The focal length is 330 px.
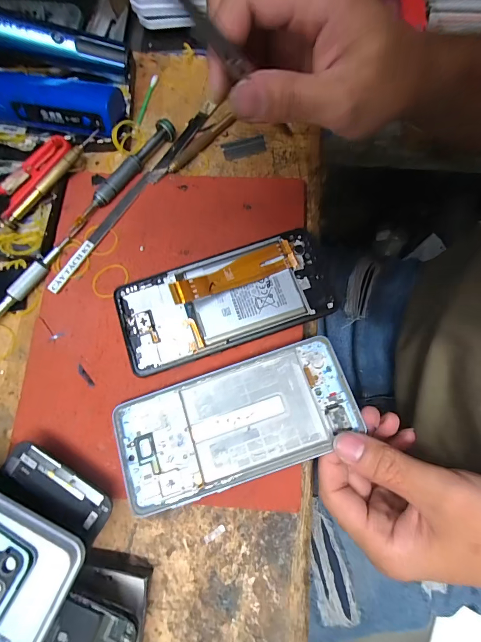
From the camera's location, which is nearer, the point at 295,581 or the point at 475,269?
the point at 295,581

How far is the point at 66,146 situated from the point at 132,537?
0.300 meters

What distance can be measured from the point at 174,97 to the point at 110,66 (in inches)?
2.26

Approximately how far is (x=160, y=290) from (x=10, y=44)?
24.0cm

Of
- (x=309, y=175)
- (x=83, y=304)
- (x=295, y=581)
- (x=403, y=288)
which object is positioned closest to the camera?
(x=295, y=581)

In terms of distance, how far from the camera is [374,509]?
203mm

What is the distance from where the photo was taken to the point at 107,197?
0.892 feet

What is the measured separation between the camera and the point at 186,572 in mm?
214

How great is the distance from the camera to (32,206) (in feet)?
0.898

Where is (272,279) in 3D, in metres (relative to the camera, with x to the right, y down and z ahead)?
(0.024, -0.031, 0.252)

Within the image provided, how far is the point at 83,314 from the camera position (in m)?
0.254

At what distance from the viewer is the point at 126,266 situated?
0.871 ft

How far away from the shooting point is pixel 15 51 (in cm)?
27.9

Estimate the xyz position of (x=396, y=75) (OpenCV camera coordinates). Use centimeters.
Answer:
(8.5, -13.3, 18.1)

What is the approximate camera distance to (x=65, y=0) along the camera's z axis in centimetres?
47.1

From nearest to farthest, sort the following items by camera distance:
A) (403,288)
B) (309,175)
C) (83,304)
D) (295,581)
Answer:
(295,581)
(83,304)
(309,175)
(403,288)

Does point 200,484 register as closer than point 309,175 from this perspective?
Yes

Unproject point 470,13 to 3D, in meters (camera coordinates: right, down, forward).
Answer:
(0.298, -0.399, 0.432)

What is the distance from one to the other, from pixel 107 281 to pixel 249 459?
0.170 m

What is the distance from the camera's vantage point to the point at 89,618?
0.628 feet

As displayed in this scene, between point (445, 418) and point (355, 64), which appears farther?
point (445, 418)

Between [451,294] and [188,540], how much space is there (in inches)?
11.79
